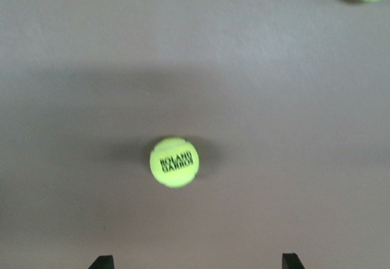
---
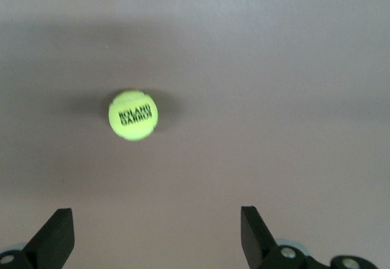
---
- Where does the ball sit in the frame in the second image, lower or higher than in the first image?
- Higher.
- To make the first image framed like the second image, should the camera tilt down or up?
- Down.
